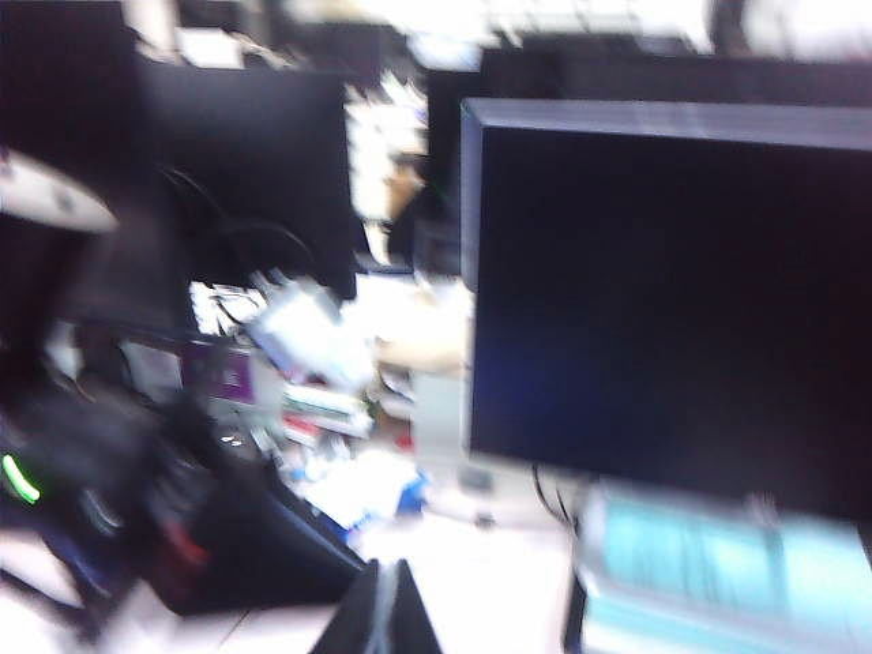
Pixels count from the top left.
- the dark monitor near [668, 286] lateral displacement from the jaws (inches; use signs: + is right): 6.9
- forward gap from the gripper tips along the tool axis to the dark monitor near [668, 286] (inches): 14.6
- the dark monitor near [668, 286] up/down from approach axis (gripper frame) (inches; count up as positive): -5.8
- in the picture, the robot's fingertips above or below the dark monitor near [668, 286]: below
